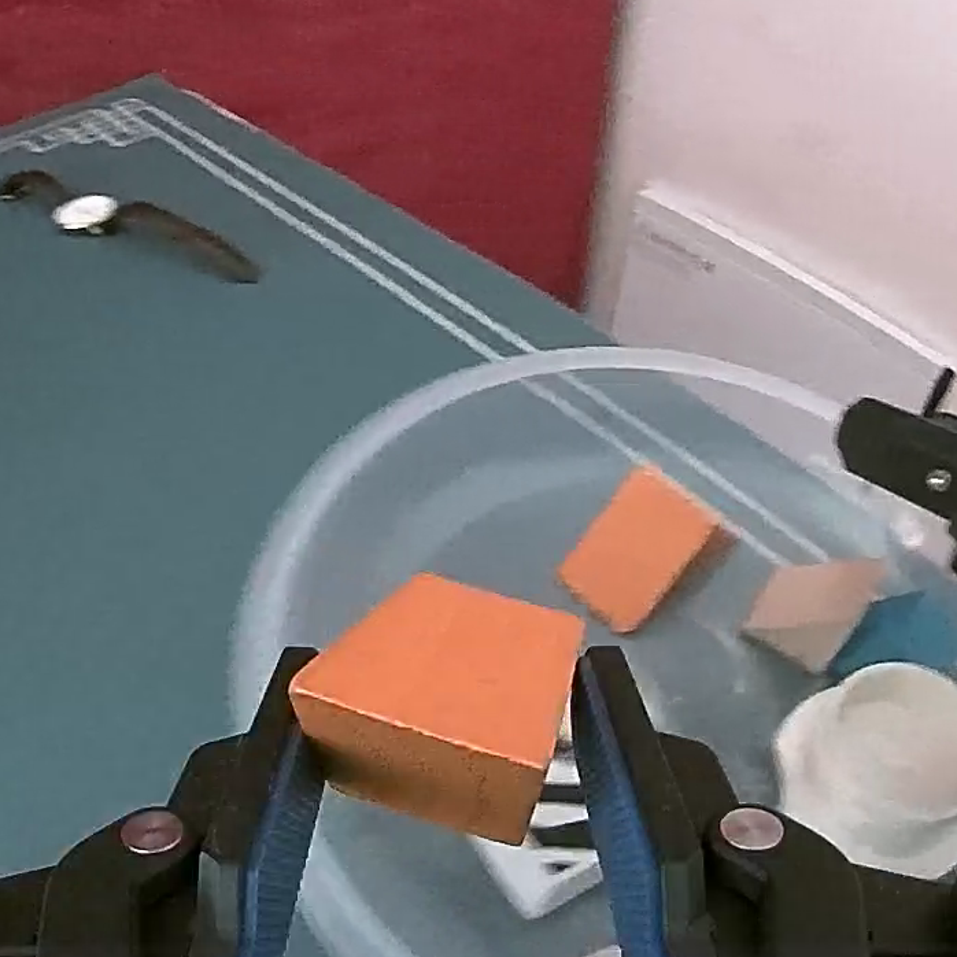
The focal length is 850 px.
Operator: how wide would u say the orange wooden block is
Round it.
Robot: 0.03 m
Operator: Estimate depth: the orange wooden block. Round it.
Robot: 0.10 m
